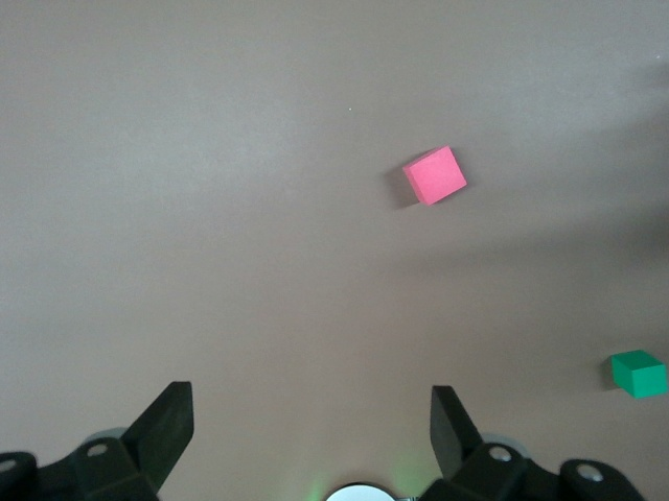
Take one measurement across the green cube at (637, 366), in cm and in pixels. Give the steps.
Real size ~ 7.1 cm
Edge pixels: (635, 350), (643, 397)
Size in pixels = sqrt((643 - 635)**2 + (397 - 350)**2) = 48 px
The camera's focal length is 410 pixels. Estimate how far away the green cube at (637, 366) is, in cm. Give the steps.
Distance from the camera = focal length * real size / size in pixels = 410 * 7.1 / 48 = 60.6 cm
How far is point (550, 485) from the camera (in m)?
0.10
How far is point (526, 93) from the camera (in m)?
0.58
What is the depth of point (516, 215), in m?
0.61
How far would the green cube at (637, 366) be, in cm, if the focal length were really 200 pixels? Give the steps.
Distance from the camera = focal length * real size / size in pixels = 200 * 7.1 / 48 = 29.6 cm
